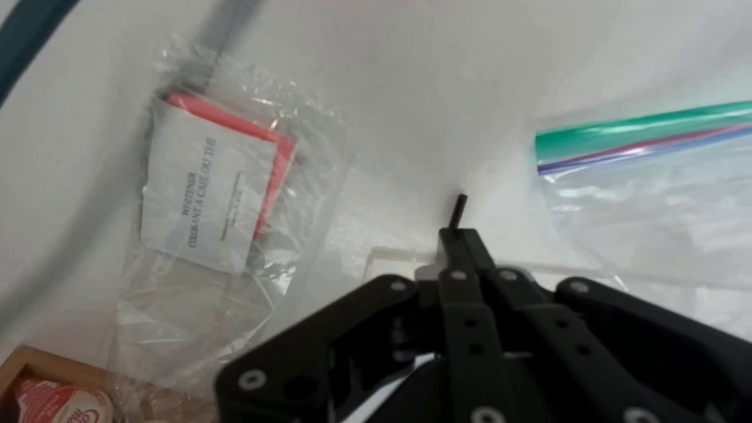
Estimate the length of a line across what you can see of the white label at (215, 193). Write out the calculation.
Physical size: about 4.2 cm
Opposite edges: (148, 174), (261, 206)
Size in pixels = sqrt((261 - 148)^2 + (206 - 174)^2) = 117 px
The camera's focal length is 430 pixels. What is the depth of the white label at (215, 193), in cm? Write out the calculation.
Depth = focal length * physical size / size in pixels = 430 * 4.2 / 117 = 15.4 cm
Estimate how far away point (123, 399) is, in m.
0.209
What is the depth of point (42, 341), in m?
0.207
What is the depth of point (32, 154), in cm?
15.8
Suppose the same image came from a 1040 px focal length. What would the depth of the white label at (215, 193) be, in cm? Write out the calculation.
Depth = focal length * physical size / size in pixels = 1040 * 4.2 / 117 = 37.3 cm
